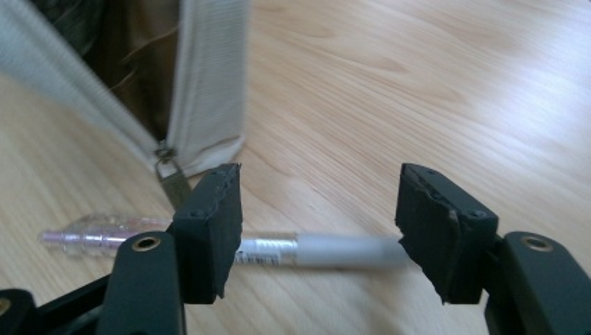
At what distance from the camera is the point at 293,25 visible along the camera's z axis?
195 millimetres

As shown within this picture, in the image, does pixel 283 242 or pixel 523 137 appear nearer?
pixel 283 242

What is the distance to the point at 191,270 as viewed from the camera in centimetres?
6.8

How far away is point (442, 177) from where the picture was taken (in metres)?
0.084

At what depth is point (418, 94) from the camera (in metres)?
0.161

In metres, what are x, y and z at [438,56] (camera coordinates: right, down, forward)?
(0.084, -0.065, 0.177)

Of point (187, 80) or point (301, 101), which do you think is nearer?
point (187, 80)

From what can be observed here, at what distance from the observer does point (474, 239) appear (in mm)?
66

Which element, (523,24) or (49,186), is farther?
(523,24)

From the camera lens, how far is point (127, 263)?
58 millimetres

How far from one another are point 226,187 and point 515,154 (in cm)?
13.5

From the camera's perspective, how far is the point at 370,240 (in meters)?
0.117

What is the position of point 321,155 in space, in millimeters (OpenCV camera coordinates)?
(12, -5, 140)

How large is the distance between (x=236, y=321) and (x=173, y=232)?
54mm

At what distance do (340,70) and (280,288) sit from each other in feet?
0.396

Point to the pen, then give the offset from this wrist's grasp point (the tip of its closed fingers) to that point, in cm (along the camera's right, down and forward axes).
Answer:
(307, 250), offset (-0.4, 2.5, 0.3)

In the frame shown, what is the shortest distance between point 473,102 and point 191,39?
143mm

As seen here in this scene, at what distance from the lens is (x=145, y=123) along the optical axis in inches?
4.20
